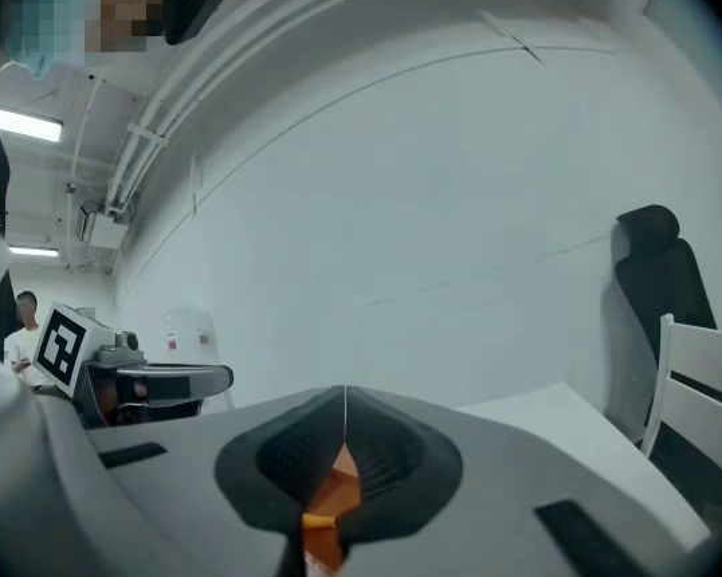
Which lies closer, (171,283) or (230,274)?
(230,274)

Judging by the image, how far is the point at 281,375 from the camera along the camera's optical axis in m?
0.921

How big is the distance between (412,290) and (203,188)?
164.8 cm

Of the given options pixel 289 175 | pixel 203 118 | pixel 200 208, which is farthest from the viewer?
pixel 203 118

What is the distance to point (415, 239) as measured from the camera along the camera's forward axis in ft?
2.367

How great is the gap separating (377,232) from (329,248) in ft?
0.705

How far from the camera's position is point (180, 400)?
0.414 feet

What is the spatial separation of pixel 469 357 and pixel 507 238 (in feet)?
1.440

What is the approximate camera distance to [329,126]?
84.1 cm

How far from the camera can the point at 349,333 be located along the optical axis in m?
0.804

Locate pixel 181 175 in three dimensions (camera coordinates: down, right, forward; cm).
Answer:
(-106.6, -168.3, 135.8)

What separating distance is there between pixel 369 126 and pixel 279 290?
2.869ft

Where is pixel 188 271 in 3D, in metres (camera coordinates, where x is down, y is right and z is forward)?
(-0.119, -1.288, 1.230)

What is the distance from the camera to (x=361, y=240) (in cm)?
78.9

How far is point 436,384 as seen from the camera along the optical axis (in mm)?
690

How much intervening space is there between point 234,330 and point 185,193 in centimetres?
132.5

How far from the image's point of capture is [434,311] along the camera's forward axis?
2.296ft

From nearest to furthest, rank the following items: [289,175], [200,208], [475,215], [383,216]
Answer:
[475,215] → [383,216] → [289,175] → [200,208]

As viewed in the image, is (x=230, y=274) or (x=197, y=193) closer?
(x=230, y=274)

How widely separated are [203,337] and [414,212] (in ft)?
4.532

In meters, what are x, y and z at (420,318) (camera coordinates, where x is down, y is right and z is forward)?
(0.109, 0.215, 0.715)

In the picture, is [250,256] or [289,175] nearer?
[289,175]

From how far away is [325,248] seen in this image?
33.07 inches
